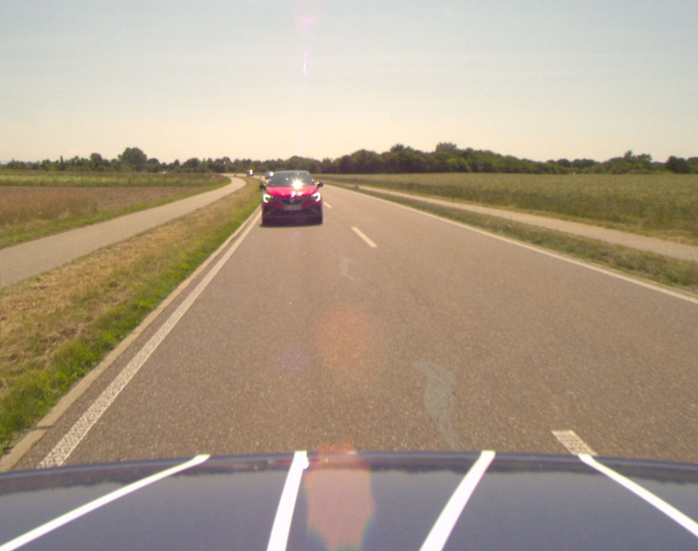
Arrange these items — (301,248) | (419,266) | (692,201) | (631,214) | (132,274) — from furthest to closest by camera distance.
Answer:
(692,201) > (631,214) > (301,248) > (419,266) > (132,274)

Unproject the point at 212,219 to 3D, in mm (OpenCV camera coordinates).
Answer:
(-4969, -2006, 19486)

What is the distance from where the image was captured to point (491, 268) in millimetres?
9319

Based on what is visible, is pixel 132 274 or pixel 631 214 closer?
pixel 132 274

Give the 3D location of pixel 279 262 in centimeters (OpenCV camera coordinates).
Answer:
(-134, -27, 1028)

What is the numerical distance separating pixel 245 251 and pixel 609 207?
17538 millimetres

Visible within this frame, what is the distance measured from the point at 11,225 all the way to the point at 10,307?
37.7 feet

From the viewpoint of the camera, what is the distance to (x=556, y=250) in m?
11.2

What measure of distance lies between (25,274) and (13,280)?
59 cm

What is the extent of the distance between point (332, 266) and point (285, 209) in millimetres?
6248

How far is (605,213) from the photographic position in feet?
76.6

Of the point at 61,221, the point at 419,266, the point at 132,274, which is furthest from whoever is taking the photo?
the point at 61,221

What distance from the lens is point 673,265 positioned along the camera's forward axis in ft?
37.5

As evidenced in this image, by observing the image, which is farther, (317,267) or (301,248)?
(301,248)

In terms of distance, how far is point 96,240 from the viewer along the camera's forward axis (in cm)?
1610

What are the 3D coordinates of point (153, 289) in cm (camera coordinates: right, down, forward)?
(-271, 18, 753)

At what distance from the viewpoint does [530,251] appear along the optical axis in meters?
11.3

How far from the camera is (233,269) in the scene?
31.4 ft

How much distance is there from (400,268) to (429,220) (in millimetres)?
8532

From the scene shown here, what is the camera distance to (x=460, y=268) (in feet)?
30.9

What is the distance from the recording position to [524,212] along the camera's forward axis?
26.5 metres

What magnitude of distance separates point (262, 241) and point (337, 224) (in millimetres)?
3856
